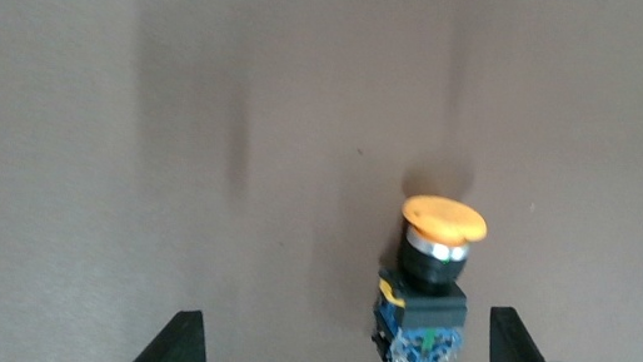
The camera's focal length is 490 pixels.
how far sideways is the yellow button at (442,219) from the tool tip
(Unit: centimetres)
Approximately 3.8cm to the right.
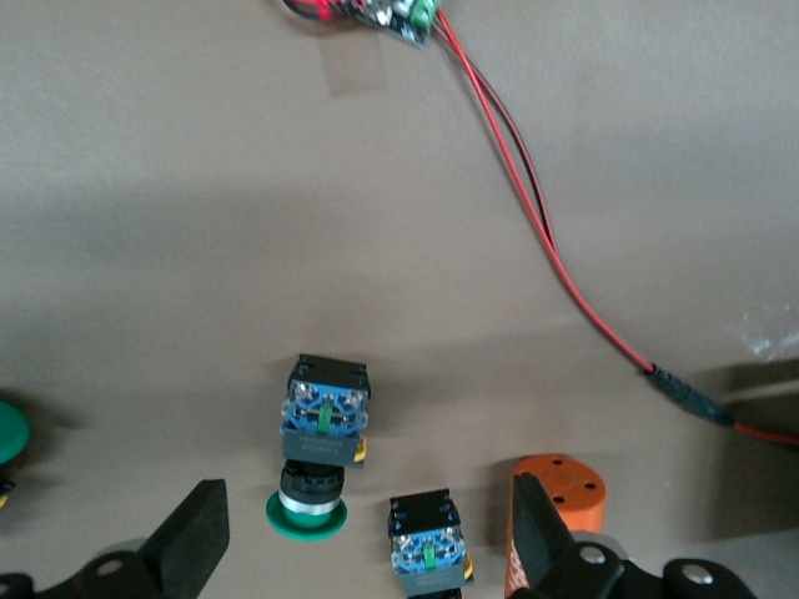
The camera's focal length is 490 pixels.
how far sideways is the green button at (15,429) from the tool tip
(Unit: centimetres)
Approximately 15.9cm to the left.
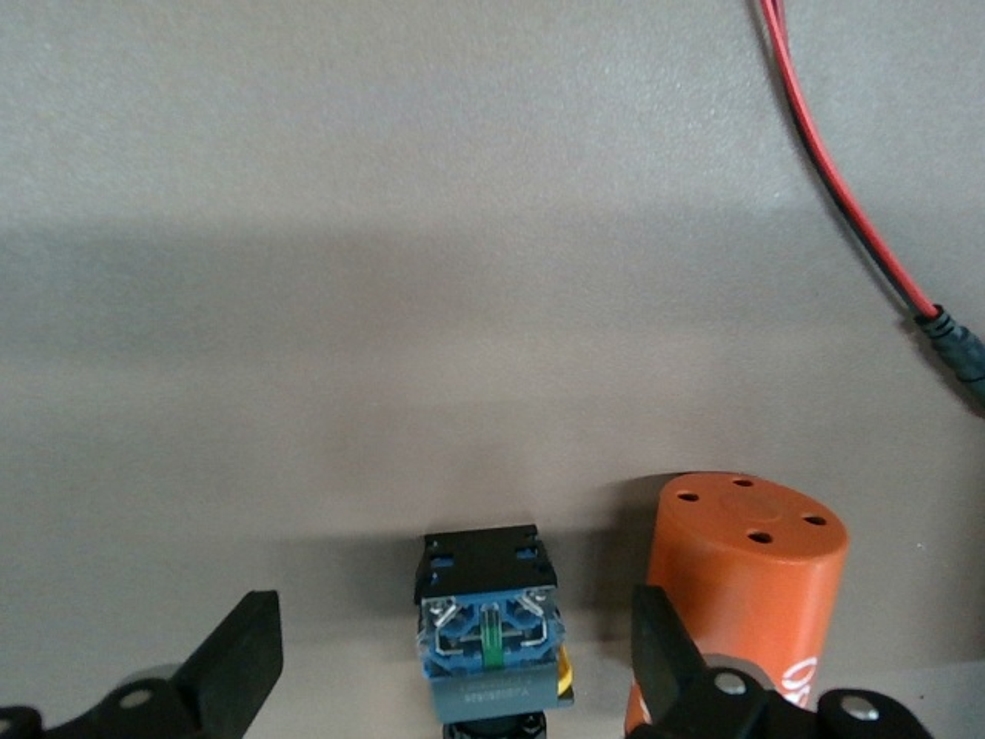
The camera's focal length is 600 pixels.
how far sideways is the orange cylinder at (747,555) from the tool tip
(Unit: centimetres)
Approximately 6.6cm to the right.
